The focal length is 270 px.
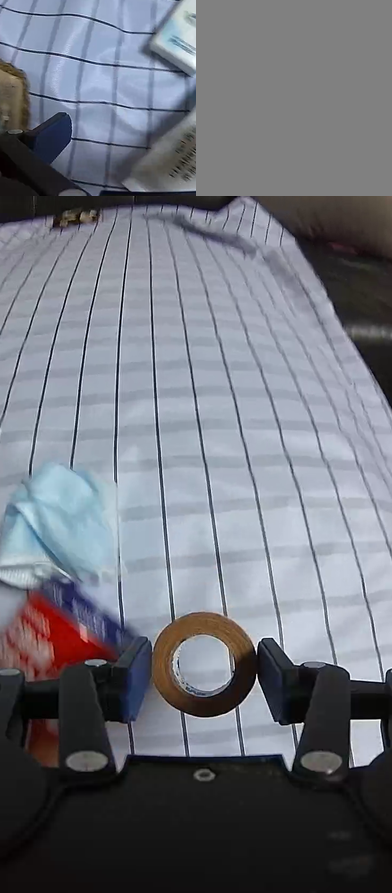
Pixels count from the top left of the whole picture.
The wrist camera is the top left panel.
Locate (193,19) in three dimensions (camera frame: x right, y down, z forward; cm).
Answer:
(8.7, -7.1, 23.1)

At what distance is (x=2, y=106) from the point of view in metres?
0.186

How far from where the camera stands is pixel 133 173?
0.200m

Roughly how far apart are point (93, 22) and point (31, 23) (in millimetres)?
62

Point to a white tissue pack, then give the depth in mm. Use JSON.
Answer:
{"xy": [192, 36], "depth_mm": 229}

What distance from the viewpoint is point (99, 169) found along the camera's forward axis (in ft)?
0.792

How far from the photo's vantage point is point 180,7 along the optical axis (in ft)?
0.773

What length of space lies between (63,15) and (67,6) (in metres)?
0.011

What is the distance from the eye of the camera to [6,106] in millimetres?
186

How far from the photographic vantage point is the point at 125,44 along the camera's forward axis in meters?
0.265

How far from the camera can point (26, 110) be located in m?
0.188

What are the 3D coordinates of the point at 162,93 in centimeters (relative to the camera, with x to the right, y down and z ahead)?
(6.0, -0.4, 25.1)

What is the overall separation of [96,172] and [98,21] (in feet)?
0.461

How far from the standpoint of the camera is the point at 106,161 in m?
0.243

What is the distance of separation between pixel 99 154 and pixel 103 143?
1.1 cm
